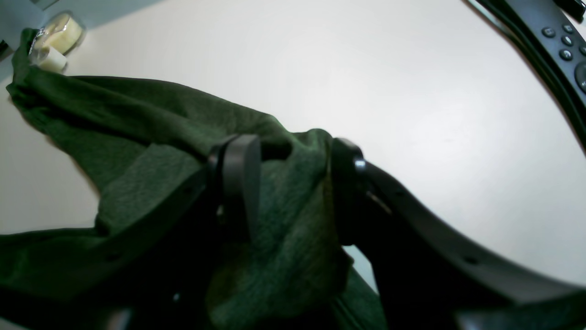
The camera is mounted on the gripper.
> Range to the point at column 304, row 60? [m]
0.205
> In this picture, how far from the camera is the point at column 500, row 210? [m]
0.136
> Which of these is closer to the viewer: the point at column 407, row 184 or the point at column 84, row 69?
point at column 407, row 184
> Judge whether the point at column 194, row 134 lies more than 0.35 m away from the camera.
No.
> Please give distance of the point at column 194, row 134 from the point at column 407, row 184. [m]
0.138
> From the camera's point of view, is the point at column 508, row 129 or the point at column 565, row 216 farther away?
point at column 508, row 129
> what is distance between the point at column 508, row 129 and the point at column 304, row 60
[m]
0.147
